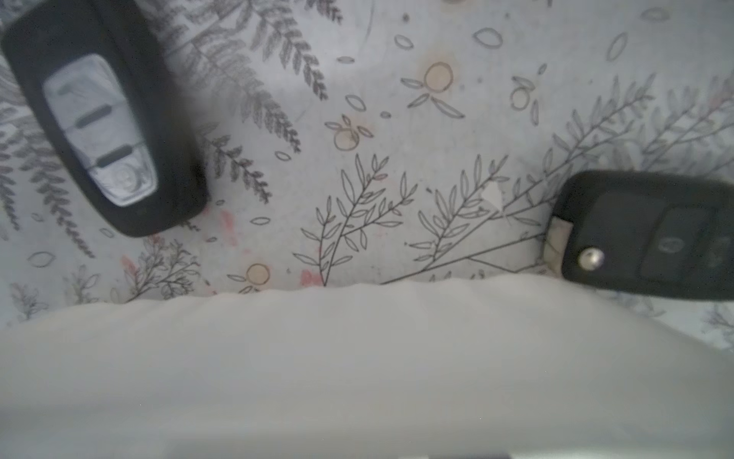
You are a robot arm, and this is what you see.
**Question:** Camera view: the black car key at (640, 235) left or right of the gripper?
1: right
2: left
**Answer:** 1

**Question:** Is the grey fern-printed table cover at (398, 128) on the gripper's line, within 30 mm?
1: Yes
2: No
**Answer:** 2

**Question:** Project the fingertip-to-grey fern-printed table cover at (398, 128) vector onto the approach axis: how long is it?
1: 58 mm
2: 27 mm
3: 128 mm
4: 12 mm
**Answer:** 2

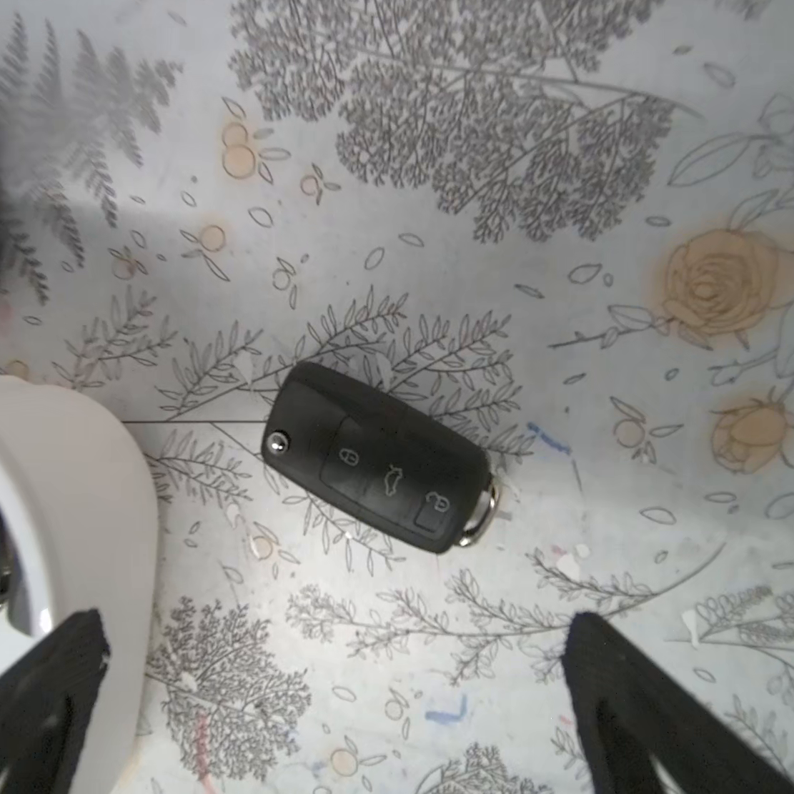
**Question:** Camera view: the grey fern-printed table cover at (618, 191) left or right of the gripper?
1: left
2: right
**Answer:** 2

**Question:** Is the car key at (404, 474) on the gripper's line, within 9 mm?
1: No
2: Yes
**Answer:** 1

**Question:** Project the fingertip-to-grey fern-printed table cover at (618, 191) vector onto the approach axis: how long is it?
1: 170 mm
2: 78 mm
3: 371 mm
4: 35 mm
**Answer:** 2

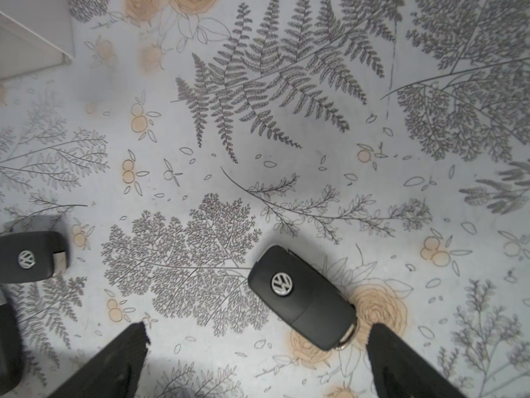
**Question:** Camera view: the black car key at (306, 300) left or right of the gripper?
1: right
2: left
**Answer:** 1

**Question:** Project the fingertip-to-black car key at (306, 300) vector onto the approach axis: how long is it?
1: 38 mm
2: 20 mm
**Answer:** 1

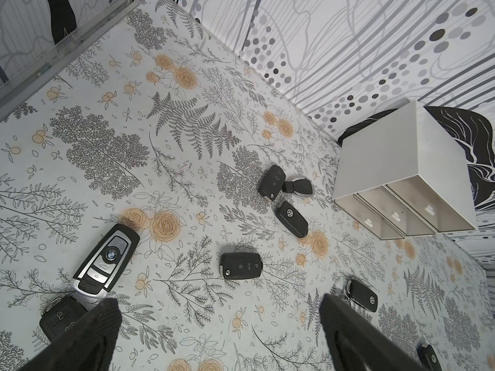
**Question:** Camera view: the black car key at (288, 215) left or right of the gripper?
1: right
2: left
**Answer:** 1

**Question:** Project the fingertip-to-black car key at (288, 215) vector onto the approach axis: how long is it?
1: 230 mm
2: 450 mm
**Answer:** 1

